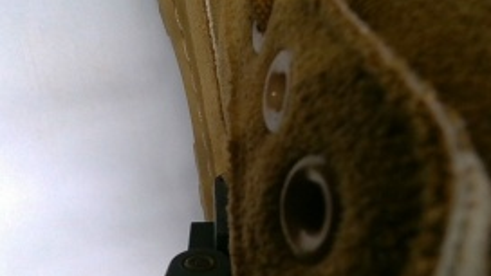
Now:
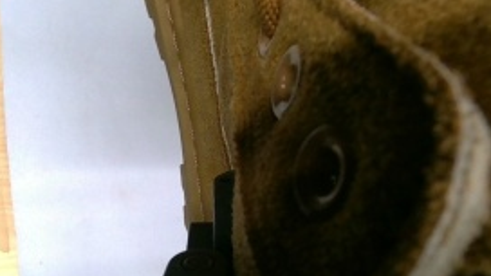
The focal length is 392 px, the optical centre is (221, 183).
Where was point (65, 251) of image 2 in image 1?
[22, 201]
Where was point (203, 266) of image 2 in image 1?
on the gripper
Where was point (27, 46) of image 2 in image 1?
out of view
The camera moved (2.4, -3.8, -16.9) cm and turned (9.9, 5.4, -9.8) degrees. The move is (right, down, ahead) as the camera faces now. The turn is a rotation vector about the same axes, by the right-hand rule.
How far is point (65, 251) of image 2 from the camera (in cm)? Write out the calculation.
Same point in image 1: (22, 201)
Lens distortion: small
With the camera's turn undone = (22, 201) rotated by (-9.9, -5.4, 9.8) degrees = (-37, 232)
Shift in x = -37 - 65 = -102 px
Pixels from centre = -37 - 221 = -258 px
Depth = (focal length × move right - pixels from centre × move ahead) / shift = (392 × 2.4 - (-258) × (-16.9)) / (-102) = (940.8 - 4360.2) / (-102) = -3419.4 / (-102) = 33.5 cm
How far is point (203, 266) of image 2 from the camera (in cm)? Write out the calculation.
Same point in image 1: it moves with the camera, so can't triangulate
Depth by eye ≈ 8.3 cm
